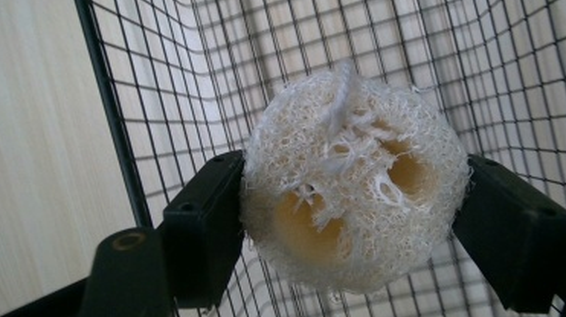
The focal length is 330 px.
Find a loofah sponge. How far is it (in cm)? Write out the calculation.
Position in the image: (356, 172)
Edge pixels: (250, 139), (449, 229)
Size in the image = sqrt((449 - 250)^2 + (229 - 139)^2) = 218 px
Physical size: about 5.0 cm
Depth = focal length * physical size / size in the image = 330 * 5.0 / 218 = 7.6 cm
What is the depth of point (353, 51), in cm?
17.5
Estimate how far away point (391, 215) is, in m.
0.073
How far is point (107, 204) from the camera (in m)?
0.194
